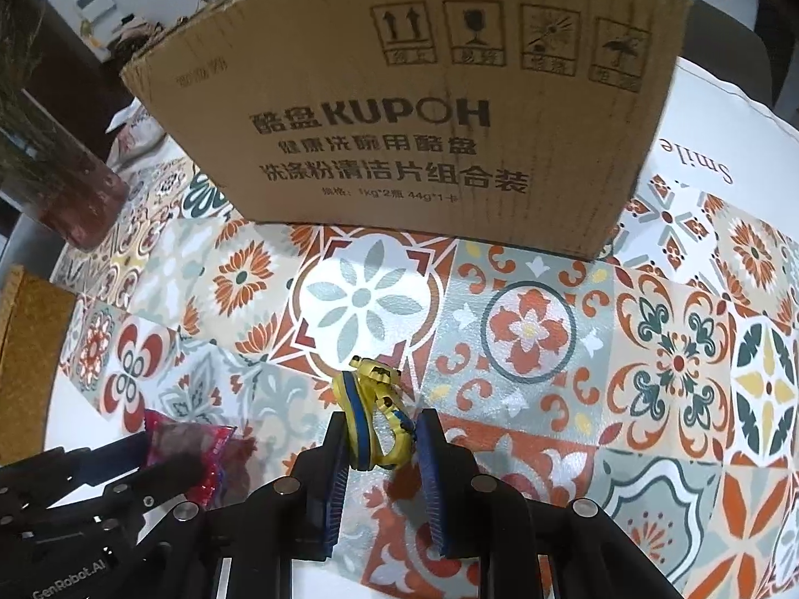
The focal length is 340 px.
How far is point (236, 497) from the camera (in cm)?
16.9
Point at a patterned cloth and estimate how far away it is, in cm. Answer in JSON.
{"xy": [647, 379], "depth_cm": 13.2}
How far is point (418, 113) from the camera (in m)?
0.103
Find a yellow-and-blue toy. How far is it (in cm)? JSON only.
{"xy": [366, 389], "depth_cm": 12.9}
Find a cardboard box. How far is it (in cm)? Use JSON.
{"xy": [488, 96], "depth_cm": 8.7}
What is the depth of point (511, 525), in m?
0.060
